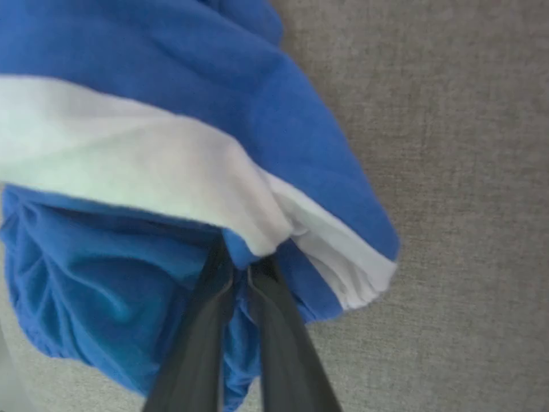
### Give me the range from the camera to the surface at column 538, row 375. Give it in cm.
11.8 centimeters

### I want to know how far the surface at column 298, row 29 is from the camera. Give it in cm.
11.4 centimeters

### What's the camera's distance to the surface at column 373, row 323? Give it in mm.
123 millimeters

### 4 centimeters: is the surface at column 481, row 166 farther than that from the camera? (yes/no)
Yes

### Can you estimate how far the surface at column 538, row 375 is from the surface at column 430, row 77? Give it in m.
0.133 meters

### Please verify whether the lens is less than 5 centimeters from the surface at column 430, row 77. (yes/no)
No

